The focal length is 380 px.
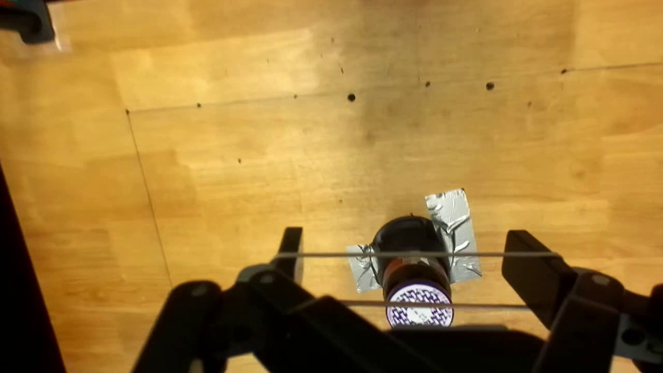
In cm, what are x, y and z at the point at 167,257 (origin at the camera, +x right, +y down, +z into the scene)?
(-24.8, 10.3, 56.9)

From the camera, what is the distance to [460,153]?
46.1 cm

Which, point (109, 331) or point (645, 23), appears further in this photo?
point (109, 331)

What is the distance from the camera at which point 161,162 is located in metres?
0.52

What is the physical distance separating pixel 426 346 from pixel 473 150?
40.7cm

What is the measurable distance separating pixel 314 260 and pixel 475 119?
277 mm

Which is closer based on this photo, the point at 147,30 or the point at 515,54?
the point at 515,54

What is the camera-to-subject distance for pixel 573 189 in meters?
0.45

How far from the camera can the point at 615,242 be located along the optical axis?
465mm

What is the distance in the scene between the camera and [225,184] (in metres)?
0.52

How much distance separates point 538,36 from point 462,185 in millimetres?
183

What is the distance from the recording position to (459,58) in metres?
0.43

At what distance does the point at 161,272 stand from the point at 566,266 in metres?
0.57

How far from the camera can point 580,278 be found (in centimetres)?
11.7

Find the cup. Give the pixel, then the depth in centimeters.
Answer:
(417,274), 37.3 centimeters

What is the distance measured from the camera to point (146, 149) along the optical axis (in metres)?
0.52

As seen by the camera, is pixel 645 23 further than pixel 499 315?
No

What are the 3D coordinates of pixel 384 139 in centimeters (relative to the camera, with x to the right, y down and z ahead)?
(6.3, -6.0, 46.9)

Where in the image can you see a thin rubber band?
(326, 255)
